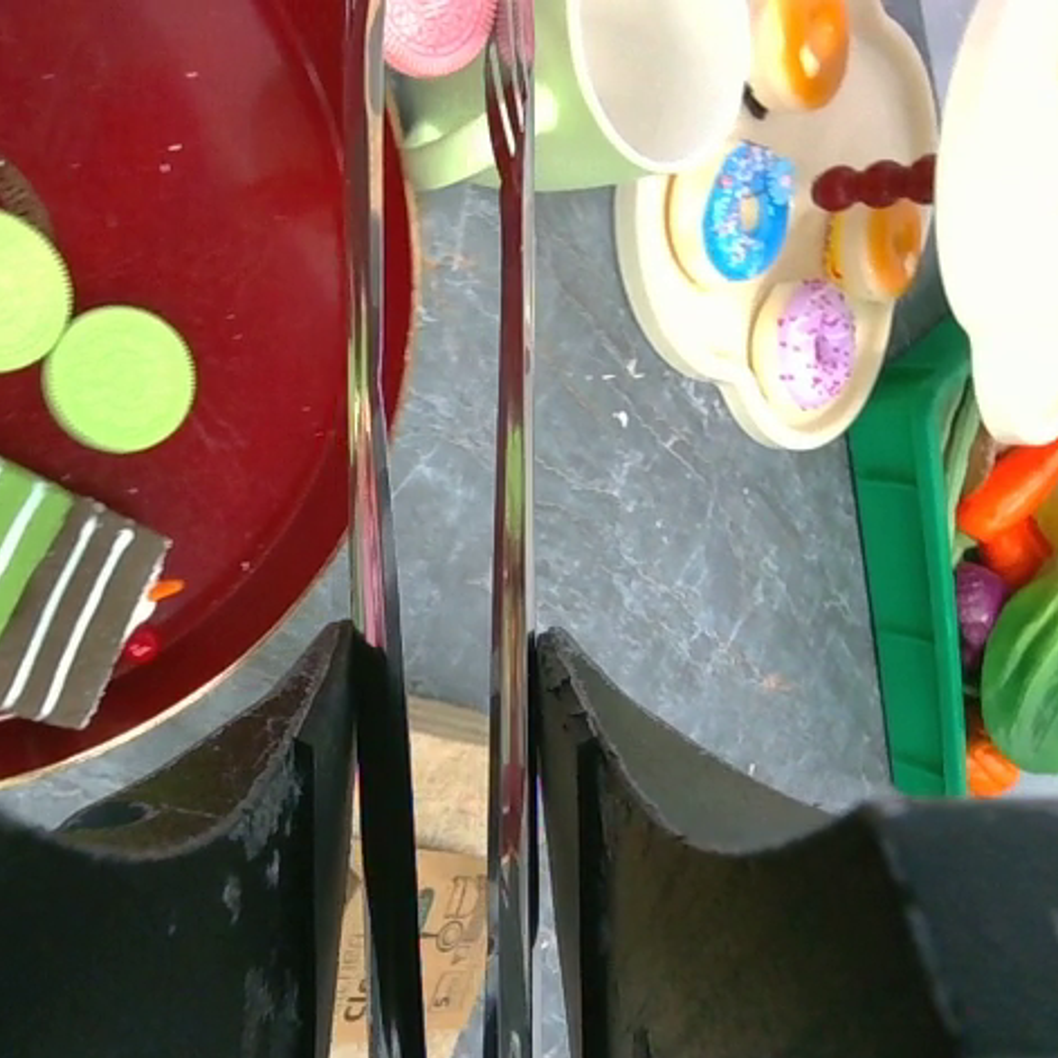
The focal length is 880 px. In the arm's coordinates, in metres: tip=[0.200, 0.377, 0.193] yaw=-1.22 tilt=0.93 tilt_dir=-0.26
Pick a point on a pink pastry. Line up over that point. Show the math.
Pink pastry: pixel (434, 39)
Where the gripper would land: (145, 537)
Error right in the image ≈ 0.056 m
Error up in the image ≈ 0.132 m
Image right, in the arm's axes = (cos(yaw), sin(yaw)) = (cos(-1.22), sin(-1.22)) = (0.344, -0.939)
Image up, in the arm's axes = (-sin(yaw), cos(yaw)) = (0.939, 0.344)
Move = error right · image right + error up · image up = 0.056 · (0.344, -0.939) + 0.132 · (0.939, 0.344) = (0.143, -0.007) m
New position = tip + move = (0.200, 0.377) + (0.143, -0.007) = (0.343, 0.370) m
Length of the move = √(0.143² + (-0.007)²) = 0.143 m
Lined up already (within 0.02 m)? 0.143 ≥ 0.02, so no
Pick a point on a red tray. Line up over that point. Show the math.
Red tray: pixel (165, 124)
Where the gripper would land: (145, 537)
Error right in the image ≈ 0.021 m
Error up in the image ≈ 0.127 m
Image right, in the arm's axes = (cos(yaw), sin(yaw)) = (cos(-1.22), sin(-1.22)) = (0.344, -0.939)
Image up, in the arm's axes = (-sin(yaw), cos(yaw)) = (0.939, 0.344)
Move = error right · image right + error up · image up = 0.021 · (0.344, -0.939) + 0.127 · (0.939, 0.344) = (0.126, 0.024) m
New position = tip + move = (0.200, 0.377) + (0.126, 0.024) = (0.326, 0.401) m
Length of the move = √(0.126² + 0.024²) = 0.128 m
Lined up already (within 0.02 m)? 0.128 ≥ 0.02, so no
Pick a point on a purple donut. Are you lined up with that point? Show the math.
Purple donut: pixel (814, 324)
Where the gripper would land: (145, 537)
Error right in the image ≈ 0.349 m
Error up in the image ≈ 0.078 m
Image right, in the arm's axes = (cos(yaw), sin(yaw)) = (cos(-1.22), sin(-1.22)) = (0.344, -0.939)
Image up, in the arm's axes = (-sin(yaw), cos(yaw)) = (0.939, 0.344)
Move = error right · image right + error up · image up = 0.349 · (0.344, -0.939) + 0.078 · (0.939, 0.344) = (0.193, -0.301) m
New position = tip + move = (0.200, 0.377) + (0.193, -0.301) = (0.393, 0.076) m
Length of the move = √(0.193² + (-0.301)²) = 0.358 m
Lined up (within 0.02 m)? 0.358 ≥ 0.02, so no
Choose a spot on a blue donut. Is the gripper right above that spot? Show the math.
Blue donut: pixel (755, 174)
Where the gripper would land: (145, 537)
Error right in the image ≈ 0.287 m
Error up in the image ≈ 0.143 m
Image right, in the arm's axes = (cos(yaw), sin(yaw)) = (cos(-1.22), sin(-1.22)) = (0.344, -0.939)
Image up, in the arm's axes = (-sin(yaw), cos(yaw)) = (0.939, 0.344)
Move = error right · image right + error up · image up = 0.287 · (0.344, -0.939) + 0.143 · (0.939, 0.344) = (0.233, -0.220) m
New position = tip + move = (0.200, 0.377) + (0.233, -0.220) = (0.433, 0.157) m
Length of the move = √(0.233² + (-0.220)²) = 0.320 m
Lined up (within 0.02 m)? 0.320 ≥ 0.02, so no
